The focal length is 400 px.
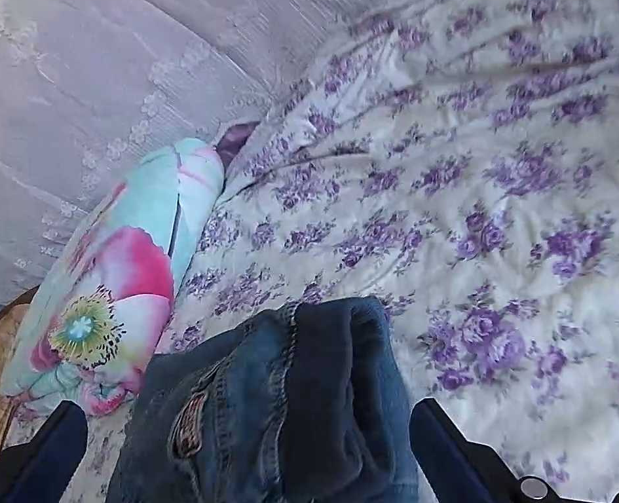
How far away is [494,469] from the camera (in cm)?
7.5

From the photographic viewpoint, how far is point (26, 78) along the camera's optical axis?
1.788 ft

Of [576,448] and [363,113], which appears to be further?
[363,113]

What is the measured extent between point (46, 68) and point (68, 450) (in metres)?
0.71

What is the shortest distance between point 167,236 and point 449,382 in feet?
1.33

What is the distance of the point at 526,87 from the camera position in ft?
1.03

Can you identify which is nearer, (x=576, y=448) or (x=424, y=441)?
(x=424, y=441)

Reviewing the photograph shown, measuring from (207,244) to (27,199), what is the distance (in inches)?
20.93

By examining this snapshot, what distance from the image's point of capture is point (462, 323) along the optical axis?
22.0 centimetres

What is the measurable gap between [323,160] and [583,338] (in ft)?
1.07

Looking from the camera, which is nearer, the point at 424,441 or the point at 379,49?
the point at 424,441

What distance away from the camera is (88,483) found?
0.32m

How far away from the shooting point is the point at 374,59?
41.7 cm

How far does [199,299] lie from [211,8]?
1.349ft

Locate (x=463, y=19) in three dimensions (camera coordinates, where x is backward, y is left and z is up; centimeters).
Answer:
(-34.9, -16.8, 24.2)

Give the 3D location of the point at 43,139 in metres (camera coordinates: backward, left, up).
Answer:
(-0.630, 0.498, 0.230)

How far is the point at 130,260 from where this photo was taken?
17.66 inches

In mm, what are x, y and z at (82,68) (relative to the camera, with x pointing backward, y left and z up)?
(-549, 365, 321)

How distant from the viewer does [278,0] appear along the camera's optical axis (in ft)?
1.56

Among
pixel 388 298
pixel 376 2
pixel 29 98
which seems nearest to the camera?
pixel 388 298

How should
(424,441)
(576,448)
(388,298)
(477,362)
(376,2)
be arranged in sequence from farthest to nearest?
(376,2)
(388,298)
(477,362)
(576,448)
(424,441)

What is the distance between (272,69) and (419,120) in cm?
27.9

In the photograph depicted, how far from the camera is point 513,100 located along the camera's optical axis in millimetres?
317
